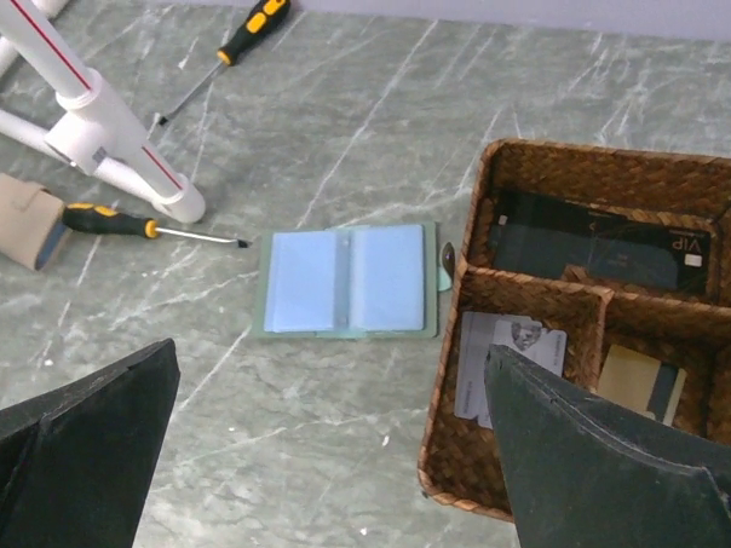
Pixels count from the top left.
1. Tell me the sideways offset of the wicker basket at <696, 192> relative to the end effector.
26.9 centimeters right
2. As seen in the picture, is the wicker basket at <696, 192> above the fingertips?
Yes
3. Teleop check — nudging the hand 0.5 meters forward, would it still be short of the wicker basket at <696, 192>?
No
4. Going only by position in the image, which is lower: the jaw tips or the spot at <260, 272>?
The jaw tips
